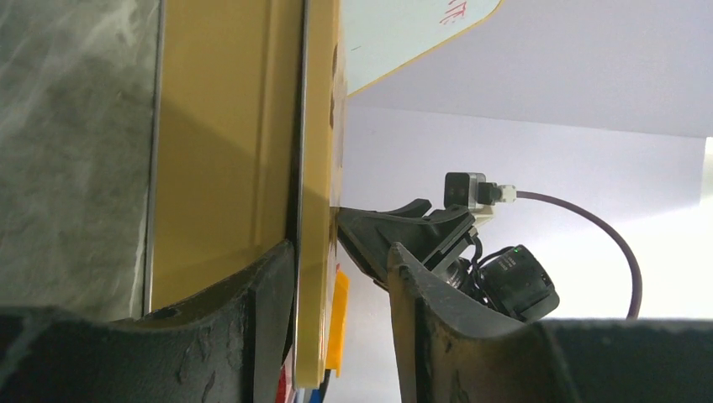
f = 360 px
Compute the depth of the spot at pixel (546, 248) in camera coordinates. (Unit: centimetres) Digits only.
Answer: 78.1
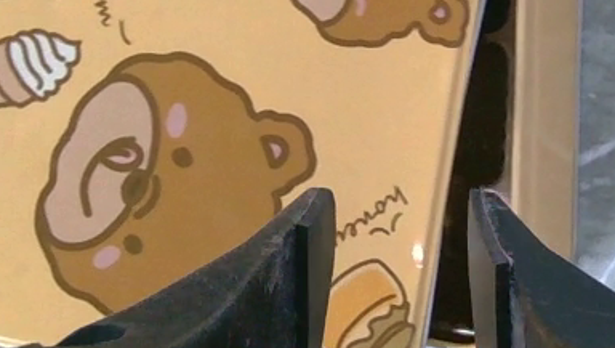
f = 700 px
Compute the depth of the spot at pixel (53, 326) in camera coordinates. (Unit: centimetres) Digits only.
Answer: 21.7
